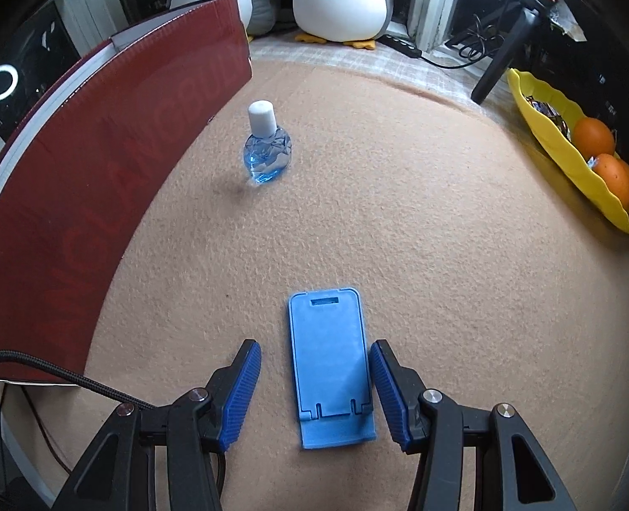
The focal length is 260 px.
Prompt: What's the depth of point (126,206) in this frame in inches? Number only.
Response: 5.3

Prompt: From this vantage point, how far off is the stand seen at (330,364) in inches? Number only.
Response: 4.5

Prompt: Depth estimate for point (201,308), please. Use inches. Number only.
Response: 5.1

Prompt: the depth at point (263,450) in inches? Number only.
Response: 4.0

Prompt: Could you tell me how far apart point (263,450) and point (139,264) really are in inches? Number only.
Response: 5.2

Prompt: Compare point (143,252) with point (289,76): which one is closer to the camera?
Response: point (143,252)

